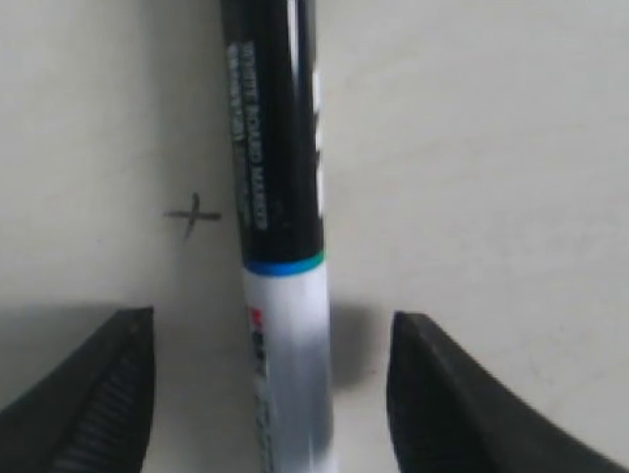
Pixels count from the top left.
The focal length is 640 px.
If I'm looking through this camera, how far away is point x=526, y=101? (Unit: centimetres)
It's about 11.4 centimetres away.
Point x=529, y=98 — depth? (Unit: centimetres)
Approximately 11.4 centimetres.
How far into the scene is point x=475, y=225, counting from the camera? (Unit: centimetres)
12.3 centimetres from the camera.
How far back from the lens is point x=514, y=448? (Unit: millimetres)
79 millimetres or so.
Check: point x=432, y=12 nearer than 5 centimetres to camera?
No
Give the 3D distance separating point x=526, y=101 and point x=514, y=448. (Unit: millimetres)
Approximately 61 millimetres.
